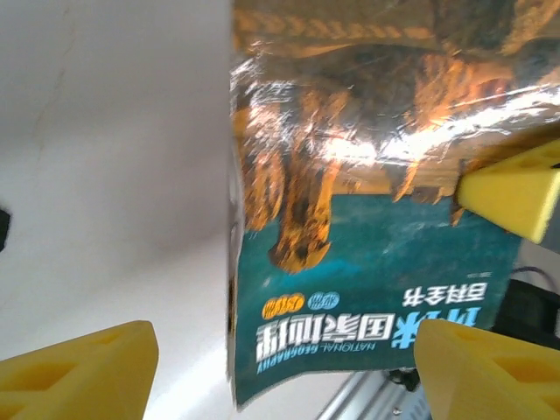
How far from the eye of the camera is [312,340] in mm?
187

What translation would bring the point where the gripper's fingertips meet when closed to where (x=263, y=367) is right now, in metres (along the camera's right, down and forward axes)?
(-0.011, 0.049, 0.086)

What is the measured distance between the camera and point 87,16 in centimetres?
29.5

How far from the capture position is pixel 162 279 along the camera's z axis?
0.293 meters

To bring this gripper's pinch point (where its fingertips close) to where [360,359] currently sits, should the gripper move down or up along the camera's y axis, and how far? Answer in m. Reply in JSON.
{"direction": "down", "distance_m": 0.053}

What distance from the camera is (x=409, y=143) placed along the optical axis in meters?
0.152

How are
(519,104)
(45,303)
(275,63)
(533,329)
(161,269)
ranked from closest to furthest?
(275,63)
(519,104)
(45,303)
(161,269)
(533,329)

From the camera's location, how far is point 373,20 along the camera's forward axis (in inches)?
5.24

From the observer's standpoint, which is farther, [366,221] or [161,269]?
[161,269]

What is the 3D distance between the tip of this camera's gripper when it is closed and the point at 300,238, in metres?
0.070

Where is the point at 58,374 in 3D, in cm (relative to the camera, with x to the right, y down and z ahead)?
(-4.7, 3.5, 7.2)

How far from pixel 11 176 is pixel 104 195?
6.2 cm

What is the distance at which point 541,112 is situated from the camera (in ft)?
0.511

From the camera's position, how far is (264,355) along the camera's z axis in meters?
0.177

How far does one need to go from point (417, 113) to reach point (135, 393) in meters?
0.144

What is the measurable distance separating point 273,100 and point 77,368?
4.15 inches

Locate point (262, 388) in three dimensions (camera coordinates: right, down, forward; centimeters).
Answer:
(-1.0, 9.7, 18.3)

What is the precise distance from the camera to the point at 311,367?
0.194 metres

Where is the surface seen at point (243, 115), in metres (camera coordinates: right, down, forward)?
(-0.014, -0.035, 0.131)

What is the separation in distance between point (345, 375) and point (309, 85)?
34.8 centimetres

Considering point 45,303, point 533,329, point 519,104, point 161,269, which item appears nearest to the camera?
point 519,104

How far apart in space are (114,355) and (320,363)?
14.6 centimetres

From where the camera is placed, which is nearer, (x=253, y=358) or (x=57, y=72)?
(x=253, y=358)

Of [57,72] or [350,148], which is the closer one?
[350,148]

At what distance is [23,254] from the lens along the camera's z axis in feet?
0.798

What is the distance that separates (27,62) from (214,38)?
17.4 centimetres

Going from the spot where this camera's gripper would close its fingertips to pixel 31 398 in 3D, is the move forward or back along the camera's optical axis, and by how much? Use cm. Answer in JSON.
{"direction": "back", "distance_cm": 3.4}
